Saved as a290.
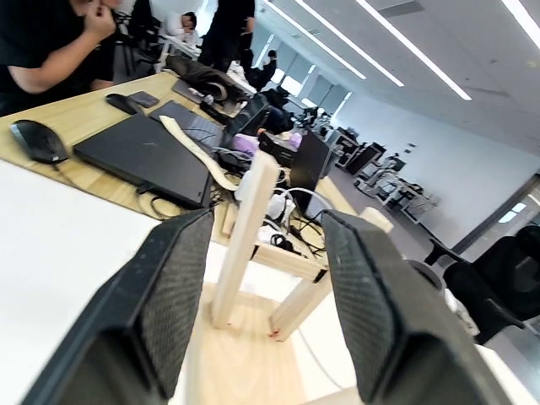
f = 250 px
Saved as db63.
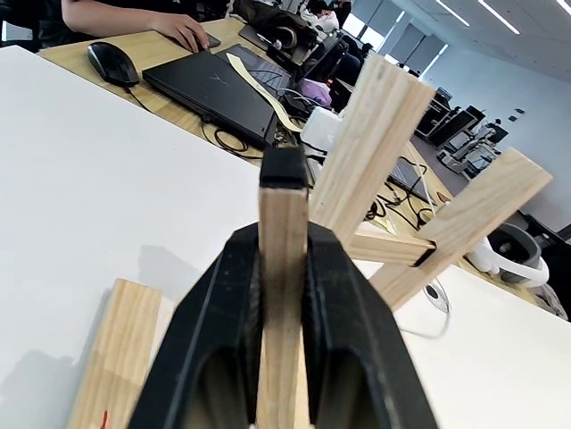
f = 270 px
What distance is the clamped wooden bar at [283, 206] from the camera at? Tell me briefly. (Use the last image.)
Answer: The range from the camera to the clamped wooden bar at [283, 206] is 6.6 centimetres.
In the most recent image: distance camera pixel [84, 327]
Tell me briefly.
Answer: Pixel [84, 327] appears at a camera distance of 19.9 centimetres.
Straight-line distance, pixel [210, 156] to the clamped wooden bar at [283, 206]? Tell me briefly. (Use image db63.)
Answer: The clamped wooden bar at [283, 206] lies at a distance from pixel [210, 156] of about 40.0 centimetres.
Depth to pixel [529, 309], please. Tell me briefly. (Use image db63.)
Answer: The camera sees pixel [529, 309] at a depth of 64.6 centimetres.
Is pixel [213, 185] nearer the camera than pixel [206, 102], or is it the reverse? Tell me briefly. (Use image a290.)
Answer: Between pixel [213, 185] and pixel [206, 102], the one closer to the camera is pixel [213, 185].
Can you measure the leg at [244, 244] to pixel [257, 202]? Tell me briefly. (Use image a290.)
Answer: The vector from the leg at [244, 244] to pixel [257, 202] has a length of 5.1 centimetres.
